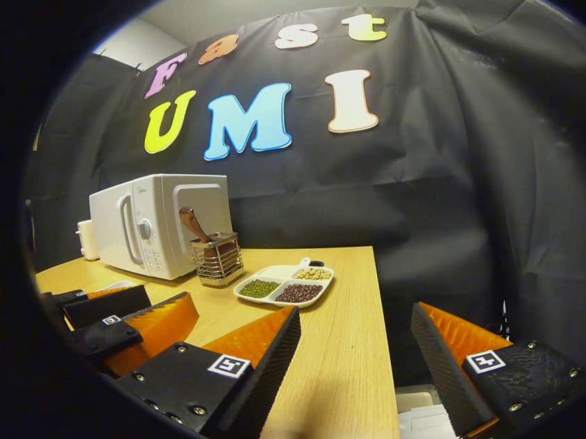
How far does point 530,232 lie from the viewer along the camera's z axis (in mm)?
268

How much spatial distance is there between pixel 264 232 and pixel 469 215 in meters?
0.630

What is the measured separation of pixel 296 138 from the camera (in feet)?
2.267

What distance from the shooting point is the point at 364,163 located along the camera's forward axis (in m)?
0.624

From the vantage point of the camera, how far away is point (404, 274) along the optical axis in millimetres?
568

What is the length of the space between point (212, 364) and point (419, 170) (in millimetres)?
666

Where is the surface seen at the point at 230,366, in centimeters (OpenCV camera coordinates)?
(-3.1, 6.7, 7.1)

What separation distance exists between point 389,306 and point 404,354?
0.737 feet

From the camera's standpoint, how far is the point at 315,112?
670mm

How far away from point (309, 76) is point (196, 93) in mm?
493

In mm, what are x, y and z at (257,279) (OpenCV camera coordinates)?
(-74, 133, 426)

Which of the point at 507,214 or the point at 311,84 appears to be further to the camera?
the point at 311,84

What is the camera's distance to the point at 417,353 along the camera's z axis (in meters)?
0.529

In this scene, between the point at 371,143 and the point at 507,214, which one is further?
the point at 371,143

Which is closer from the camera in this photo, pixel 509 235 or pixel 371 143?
pixel 509 235

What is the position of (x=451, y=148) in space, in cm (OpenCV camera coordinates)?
(44.2, -23.9, 49.1)

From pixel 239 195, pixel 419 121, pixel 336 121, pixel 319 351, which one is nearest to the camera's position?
pixel 319 351

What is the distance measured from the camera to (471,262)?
1.488 ft

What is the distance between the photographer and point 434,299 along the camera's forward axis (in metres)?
0.512

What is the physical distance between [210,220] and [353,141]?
0.493 m

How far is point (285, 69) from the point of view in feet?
2.267

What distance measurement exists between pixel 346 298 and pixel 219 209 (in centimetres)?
45.0

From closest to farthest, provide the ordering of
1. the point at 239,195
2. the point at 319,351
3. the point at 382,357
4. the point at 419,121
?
1. the point at 382,357
2. the point at 319,351
3. the point at 419,121
4. the point at 239,195
